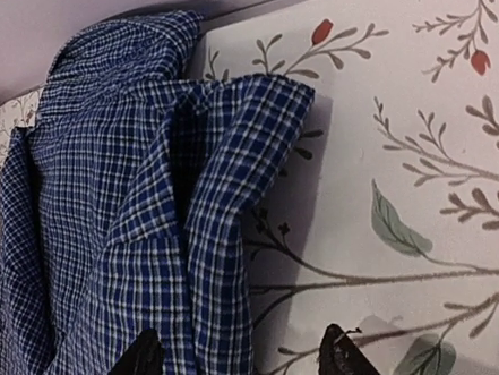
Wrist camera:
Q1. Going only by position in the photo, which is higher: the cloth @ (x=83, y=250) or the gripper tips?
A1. The cloth @ (x=83, y=250).

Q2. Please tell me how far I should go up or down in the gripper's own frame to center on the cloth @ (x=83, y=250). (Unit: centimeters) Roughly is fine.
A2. 5 cm down.

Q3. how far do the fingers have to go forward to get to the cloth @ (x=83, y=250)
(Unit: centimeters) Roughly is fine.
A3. 10 cm.

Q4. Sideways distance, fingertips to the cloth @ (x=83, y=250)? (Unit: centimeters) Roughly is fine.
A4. 9 cm left.

